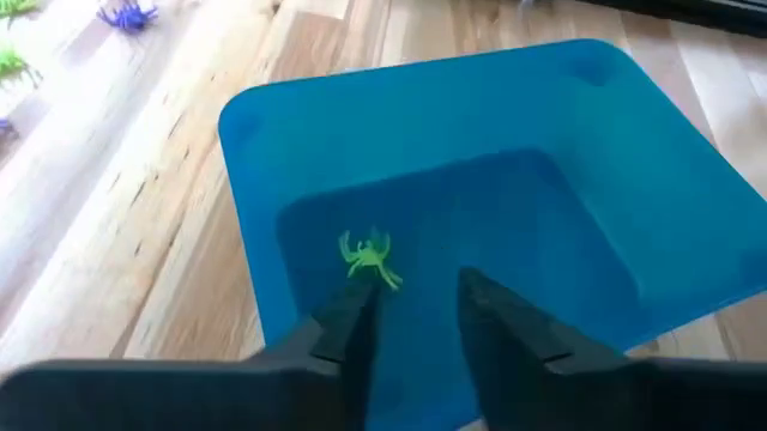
From the camera's view, which side of the purple spider at (126, 23) should you push, left or right, to slide it away from the green spider at (368, 256)?
Right.

Measuring distance in pixels from the image's bottom edge, which of the green spider at (368, 256) or the purple spider at (126, 23) is closer?
The green spider.

If someone slid the purple spider at (126, 23) farther out on the gripper's same side, would it move right or left as seen by the camera?
Left.

Sweeping your gaze down the frame from its upper edge, which would you notice first, the purple spider at (126, 23) or the green spider at (368, 256)?
The purple spider.

